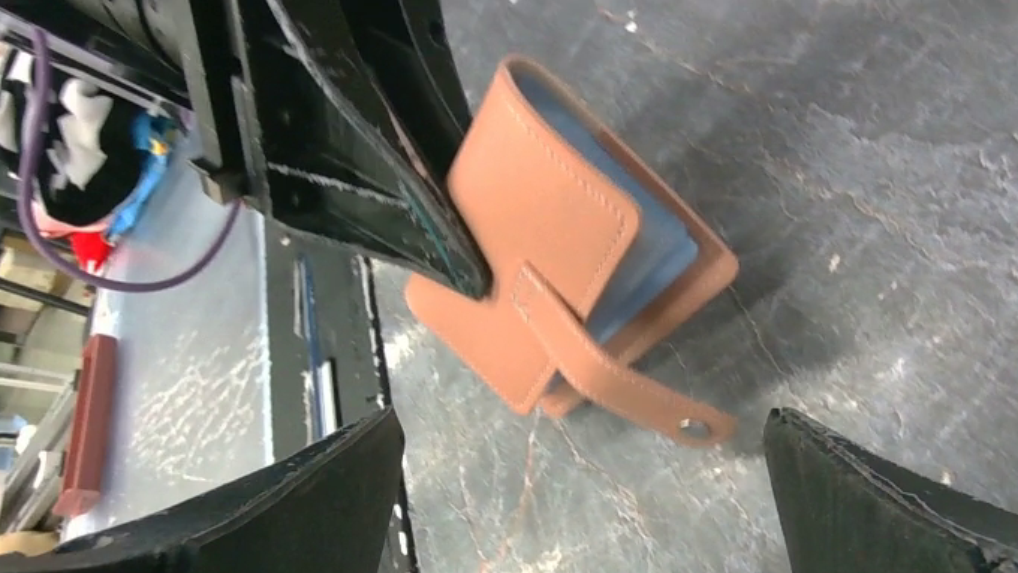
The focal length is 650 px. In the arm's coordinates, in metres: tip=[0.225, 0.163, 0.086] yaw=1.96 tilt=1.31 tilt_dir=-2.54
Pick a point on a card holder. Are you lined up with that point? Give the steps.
Card holder: at (611, 264)
Going straight down, the gripper lands at: (738, 468)
Error right in the image ≈ 0.004 m
Error up in the image ≈ 0.042 m
Image right, in the arm's axes = (cos(yaw), sin(yaw)) = (cos(1.96), sin(1.96)) = (-0.379, 0.925)
Image up, in the arm's axes = (-sin(yaw), cos(yaw)) = (-0.925, -0.379)
Move = error right × image right + error up × image up = 0.004 × (-0.379, 0.925) + 0.042 × (-0.925, -0.379) = (-0.040, -0.012) m
Goal = tip + move = (0.225, 0.163) + (-0.040, -0.012) = (0.185, 0.151) m
Length of the move = √((-0.040)² + (-0.012)²) = 0.042 m
Lined up (within 0.02 m)? 0.042 ≥ 0.02, so no
